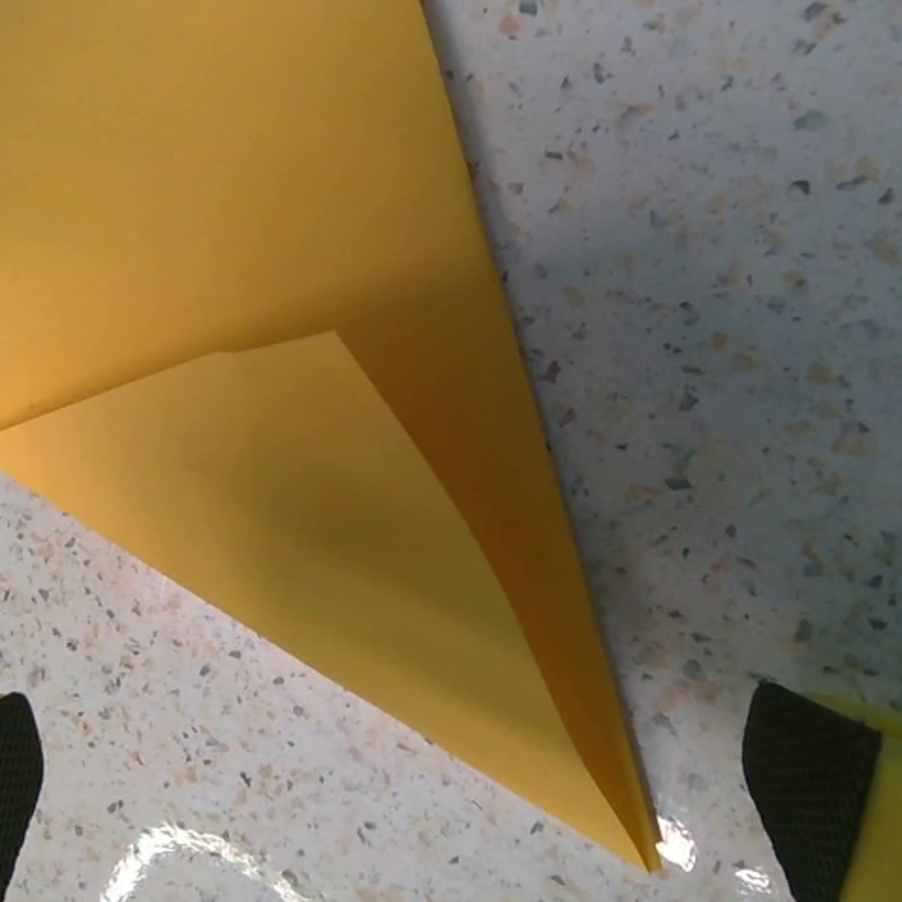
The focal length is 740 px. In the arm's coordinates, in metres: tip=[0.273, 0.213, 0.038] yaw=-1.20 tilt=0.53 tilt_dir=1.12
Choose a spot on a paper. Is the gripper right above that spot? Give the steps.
Paper: pixel (215, 286)
Where the gripper would land: (456, 660)
Gap right in the image ≈ -0.042 m
Gap up in the image ≈ 0.063 m
Image right, in the arm's axes = (cos(yaw), sin(yaw)) = (cos(-1.20), sin(-1.20)) = (0.362, -0.932)
Image up, in the arm's axes = (-sin(yaw), cos(yaw)) = (0.932, 0.362)
Move = gap right × image right + gap up × image up = -0.042 × (0.362, -0.932) + 0.063 × (0.932, 0.362) = (0.044, 0.062) m
Target = tip + move = (0.273, 0.213) + (0.044, 0.062) = (0.317, 0.275) m
Length of the move = √(0.044² + 0.062²) = 0.076 m
Lined up (within 0.02 m)? 0.076 ≥ 0.02, so no
